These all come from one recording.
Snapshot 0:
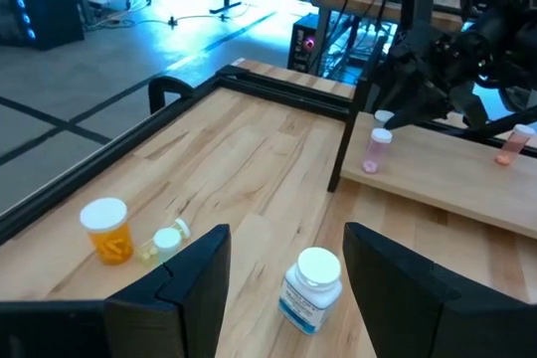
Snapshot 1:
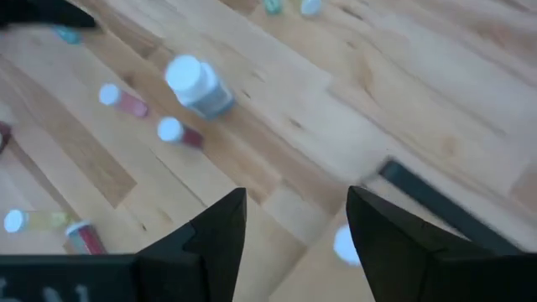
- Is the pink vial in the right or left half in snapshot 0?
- right
